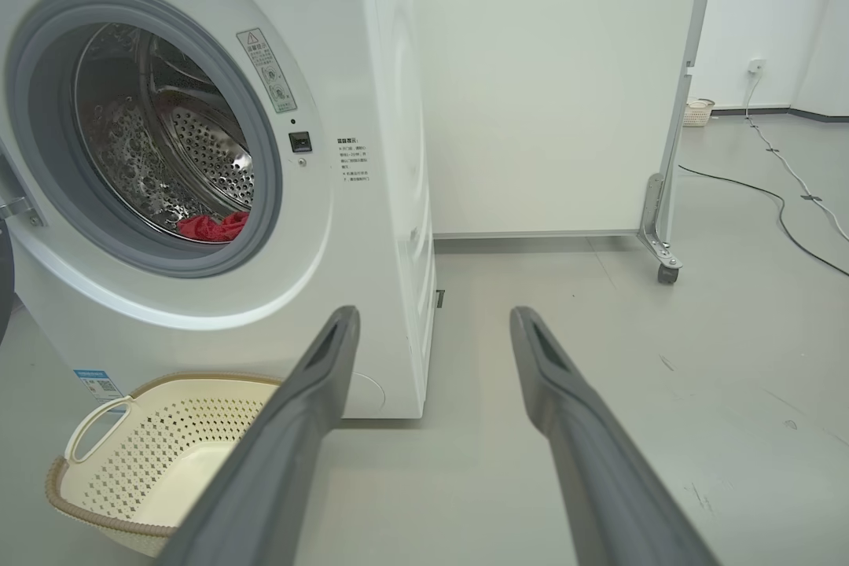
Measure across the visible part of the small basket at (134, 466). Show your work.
Actual span ≈ 22.0 cm
Endpoints: (92, 525), (201, 373)
Span in the image = √((201 − 92)² + (525 − 373)²) = 187 px
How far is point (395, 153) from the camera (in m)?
0.44
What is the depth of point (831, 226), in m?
1.04
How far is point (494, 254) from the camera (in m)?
1.12
